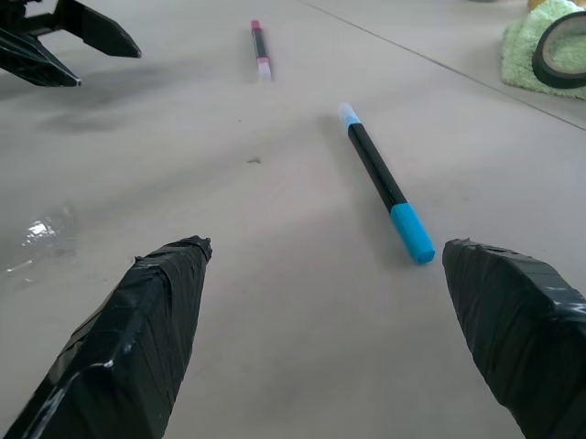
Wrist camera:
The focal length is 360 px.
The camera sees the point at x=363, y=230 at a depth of 0.182 m.
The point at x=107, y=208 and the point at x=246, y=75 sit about 0.176 m from each other.
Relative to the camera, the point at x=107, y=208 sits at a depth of 0.201 m.
